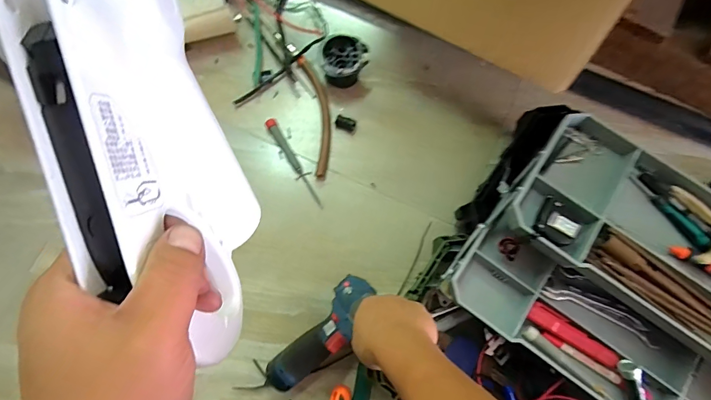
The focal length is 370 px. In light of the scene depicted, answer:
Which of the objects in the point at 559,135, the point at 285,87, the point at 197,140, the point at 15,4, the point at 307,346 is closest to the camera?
the point at 15,4

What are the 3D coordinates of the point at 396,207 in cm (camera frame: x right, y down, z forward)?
(6.8, 1.2, 62.1)

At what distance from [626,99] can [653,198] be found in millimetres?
297

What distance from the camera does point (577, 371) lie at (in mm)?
448

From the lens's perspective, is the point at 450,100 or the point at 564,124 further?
the point at 450,100

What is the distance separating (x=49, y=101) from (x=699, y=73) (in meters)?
0.855

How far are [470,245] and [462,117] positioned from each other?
0.293 metres

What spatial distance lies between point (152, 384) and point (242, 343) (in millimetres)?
462

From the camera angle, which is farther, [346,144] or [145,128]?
[346,144]

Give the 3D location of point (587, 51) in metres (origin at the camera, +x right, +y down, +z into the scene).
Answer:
(0.319, -0.203, 0.513)

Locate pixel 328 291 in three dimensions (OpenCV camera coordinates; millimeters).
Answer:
(-44, 148, 603)

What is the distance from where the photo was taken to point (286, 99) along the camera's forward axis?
2.189 ft

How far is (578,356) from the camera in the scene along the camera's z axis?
454 millimetres

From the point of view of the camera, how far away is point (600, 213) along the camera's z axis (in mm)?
436

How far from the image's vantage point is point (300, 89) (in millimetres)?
667

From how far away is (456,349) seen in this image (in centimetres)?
54.9

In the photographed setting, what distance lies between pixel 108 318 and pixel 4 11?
121 millimetres

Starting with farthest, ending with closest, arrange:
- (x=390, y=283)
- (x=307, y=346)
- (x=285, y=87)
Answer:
1. (x=285, y=87)
2. (x=390, y=283)
3. (x=307, y=346)

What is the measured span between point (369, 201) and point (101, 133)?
1.632 ft

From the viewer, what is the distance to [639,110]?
66.6 centimetres

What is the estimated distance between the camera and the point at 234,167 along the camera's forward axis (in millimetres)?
252

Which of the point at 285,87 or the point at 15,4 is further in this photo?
the point at 285,87

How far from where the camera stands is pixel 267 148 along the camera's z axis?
25.17 inches
